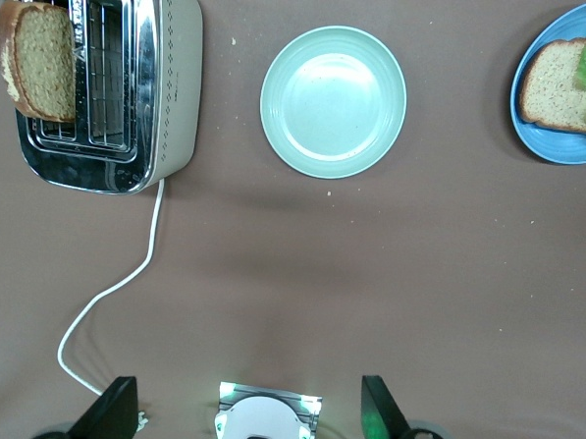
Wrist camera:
gap fingertips the toaster located at (137, 48) = 34.3 centimetres
the slice located at (34, 39) from gripper fingertips = 37.2 centimetres
